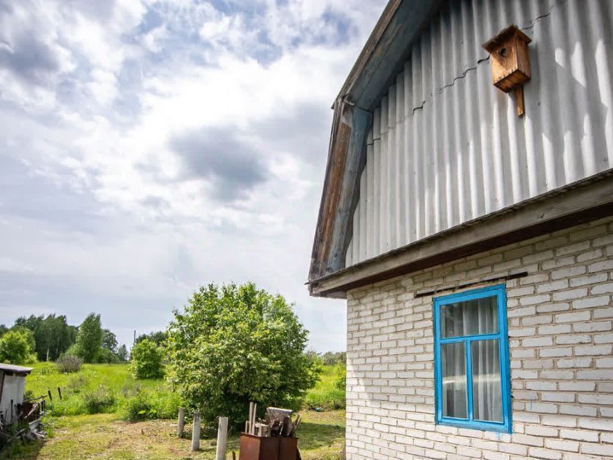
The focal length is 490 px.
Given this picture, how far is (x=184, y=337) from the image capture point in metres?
18.1

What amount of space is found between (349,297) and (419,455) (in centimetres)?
240

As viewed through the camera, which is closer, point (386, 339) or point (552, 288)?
point (552, 288)

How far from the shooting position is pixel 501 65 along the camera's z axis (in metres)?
4.57

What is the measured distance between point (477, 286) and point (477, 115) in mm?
1783

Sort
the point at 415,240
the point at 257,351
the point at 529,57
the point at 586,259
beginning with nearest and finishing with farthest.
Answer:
1. the point at 586,259
2. the point at 529,57
3. the point at 415,240
4. the point at 257,351

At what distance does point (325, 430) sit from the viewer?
16.0 metres

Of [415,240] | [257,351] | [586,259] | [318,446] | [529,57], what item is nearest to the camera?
[586,259]

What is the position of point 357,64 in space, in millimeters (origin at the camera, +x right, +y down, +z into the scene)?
(681, -2174, 6390)

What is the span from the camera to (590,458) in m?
3.50

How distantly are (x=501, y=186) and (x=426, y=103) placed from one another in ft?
5.98

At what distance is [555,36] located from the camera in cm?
433

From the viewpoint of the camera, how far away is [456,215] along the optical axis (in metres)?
5.06

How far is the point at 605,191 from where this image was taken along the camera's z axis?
3.36 m

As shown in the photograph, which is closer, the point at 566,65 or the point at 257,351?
the point at 566,65

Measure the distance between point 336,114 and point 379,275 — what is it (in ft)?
7.81

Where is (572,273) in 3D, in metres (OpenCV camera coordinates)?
(2.21, 0.36, 3.91)

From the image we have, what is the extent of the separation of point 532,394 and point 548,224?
1.44 m

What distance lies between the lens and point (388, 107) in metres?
6.68

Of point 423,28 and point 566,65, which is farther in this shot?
point 423,28

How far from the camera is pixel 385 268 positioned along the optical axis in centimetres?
568

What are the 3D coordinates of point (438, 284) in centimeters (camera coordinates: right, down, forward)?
(149, 61, 539)

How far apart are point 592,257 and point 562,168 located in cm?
79
